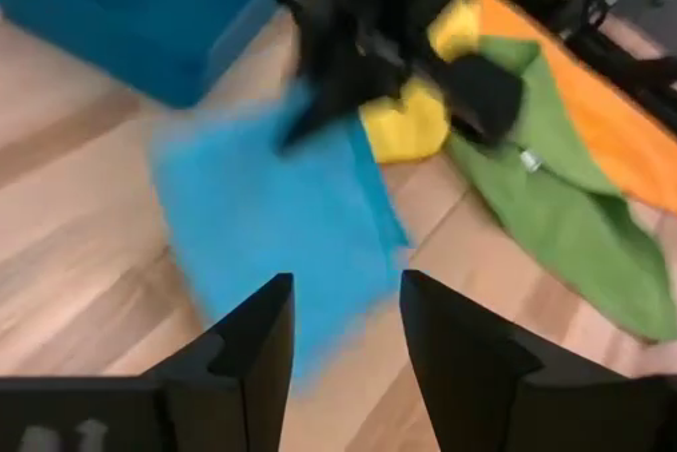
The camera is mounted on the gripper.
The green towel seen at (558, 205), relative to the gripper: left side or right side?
Right, no doubt.
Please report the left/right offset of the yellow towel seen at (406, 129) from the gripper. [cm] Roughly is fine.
Around 8 cm right.
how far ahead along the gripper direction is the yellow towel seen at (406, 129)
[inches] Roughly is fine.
11 in.
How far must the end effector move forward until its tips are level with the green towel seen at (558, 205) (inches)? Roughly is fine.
Approximately 10 in.
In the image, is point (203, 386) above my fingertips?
No.
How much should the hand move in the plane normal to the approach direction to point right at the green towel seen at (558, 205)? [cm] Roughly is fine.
Move the gripper 21 cm right and 7 cm down.
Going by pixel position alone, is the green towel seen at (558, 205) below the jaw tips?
No.
